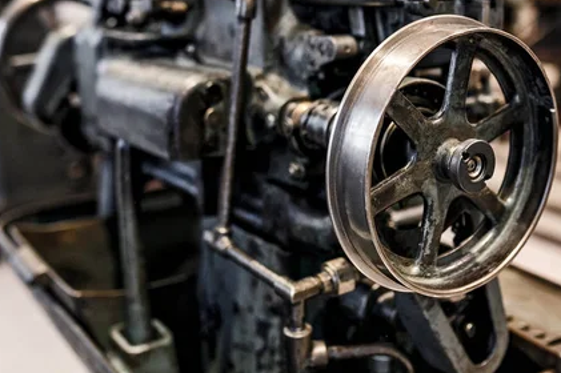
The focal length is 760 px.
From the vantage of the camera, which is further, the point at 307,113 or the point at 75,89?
the point at 75,89

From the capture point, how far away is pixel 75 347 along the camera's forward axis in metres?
1.35

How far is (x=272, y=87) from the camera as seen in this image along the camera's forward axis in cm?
113

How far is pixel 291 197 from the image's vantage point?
44.8 inches

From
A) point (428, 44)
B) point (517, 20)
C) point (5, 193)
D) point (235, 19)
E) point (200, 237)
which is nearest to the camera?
point (428, 44)

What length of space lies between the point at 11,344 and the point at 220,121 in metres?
1.45

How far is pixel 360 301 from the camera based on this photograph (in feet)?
3.58

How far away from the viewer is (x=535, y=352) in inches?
43.6

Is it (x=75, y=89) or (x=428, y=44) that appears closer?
(x=428, y=44)

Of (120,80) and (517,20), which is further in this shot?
(517,20)

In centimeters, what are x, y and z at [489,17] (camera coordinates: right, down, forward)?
(28, -23, 100)

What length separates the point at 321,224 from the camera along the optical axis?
1.08 metres

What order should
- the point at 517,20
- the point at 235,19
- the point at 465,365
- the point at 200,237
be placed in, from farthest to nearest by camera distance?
the point at 517,20, the point at 200,237, the point at 235,19, the point at 465,365

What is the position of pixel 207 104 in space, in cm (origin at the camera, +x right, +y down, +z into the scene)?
(-11, -12, 114)

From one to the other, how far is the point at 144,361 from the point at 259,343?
10.2 inches

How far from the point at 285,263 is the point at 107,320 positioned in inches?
17.7

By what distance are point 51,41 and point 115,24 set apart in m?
0.26

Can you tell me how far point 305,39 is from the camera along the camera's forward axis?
109 cm

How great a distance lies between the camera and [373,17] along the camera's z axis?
42.1 inches

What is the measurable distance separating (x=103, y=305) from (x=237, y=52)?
23.3 inches

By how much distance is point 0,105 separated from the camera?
10.2ft

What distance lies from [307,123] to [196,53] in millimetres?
388

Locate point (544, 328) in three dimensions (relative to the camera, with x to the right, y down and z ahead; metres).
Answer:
(0.40, 0.22, 1.15)
